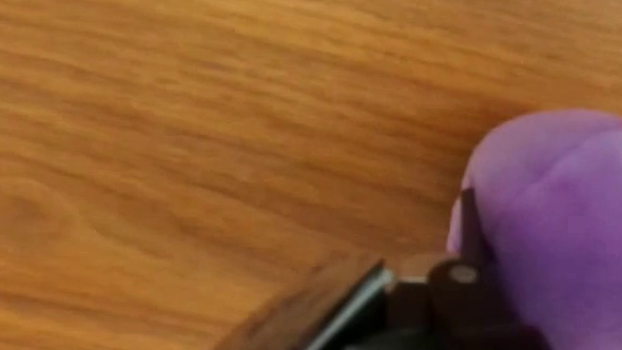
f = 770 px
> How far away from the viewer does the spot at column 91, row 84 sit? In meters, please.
0.202
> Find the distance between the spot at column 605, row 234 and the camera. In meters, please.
0.137
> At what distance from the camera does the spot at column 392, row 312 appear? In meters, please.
0.119
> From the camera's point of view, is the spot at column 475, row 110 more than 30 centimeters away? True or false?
False
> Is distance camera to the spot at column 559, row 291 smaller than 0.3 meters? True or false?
True
